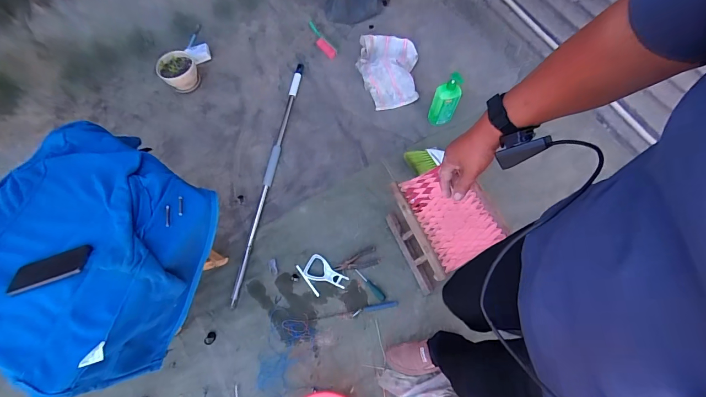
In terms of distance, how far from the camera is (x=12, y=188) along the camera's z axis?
2.753ft

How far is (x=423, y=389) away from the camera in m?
1.072

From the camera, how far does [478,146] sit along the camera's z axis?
52.3 cm

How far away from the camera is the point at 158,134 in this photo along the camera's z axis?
1.461m

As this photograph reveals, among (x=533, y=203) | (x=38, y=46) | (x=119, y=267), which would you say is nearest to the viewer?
(x=119, y=267)

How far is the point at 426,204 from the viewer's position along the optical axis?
1021mm

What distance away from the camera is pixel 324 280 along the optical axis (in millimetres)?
1215

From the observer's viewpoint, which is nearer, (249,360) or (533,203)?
(249,360)

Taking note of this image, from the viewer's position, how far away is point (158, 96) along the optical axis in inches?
59.74

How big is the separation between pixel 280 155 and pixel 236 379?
0.838 m

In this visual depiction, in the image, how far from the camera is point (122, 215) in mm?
790

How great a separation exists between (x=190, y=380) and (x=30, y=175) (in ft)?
2.431

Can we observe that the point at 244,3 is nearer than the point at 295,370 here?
No

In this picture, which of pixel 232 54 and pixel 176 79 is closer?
pixel 176 79

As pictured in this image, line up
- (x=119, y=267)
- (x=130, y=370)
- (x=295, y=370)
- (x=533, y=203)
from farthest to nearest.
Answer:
(x=533, y=203), (x=295, y=370), (x=130, y=370), (x=119, y=267)

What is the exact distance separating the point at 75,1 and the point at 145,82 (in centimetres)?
56.0

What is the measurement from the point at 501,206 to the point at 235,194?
110.3 centimetres

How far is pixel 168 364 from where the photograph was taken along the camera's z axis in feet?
3.647

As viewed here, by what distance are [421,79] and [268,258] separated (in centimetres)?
101.5

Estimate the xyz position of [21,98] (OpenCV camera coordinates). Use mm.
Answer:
(-1461, -437, 1518)

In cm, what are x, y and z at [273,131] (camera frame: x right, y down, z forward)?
(-34.9, -29.2, 150.4)

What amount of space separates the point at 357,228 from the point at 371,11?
1.111m

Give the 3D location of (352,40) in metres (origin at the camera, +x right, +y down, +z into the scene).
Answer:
(-0.001, -0.765, 1.673)
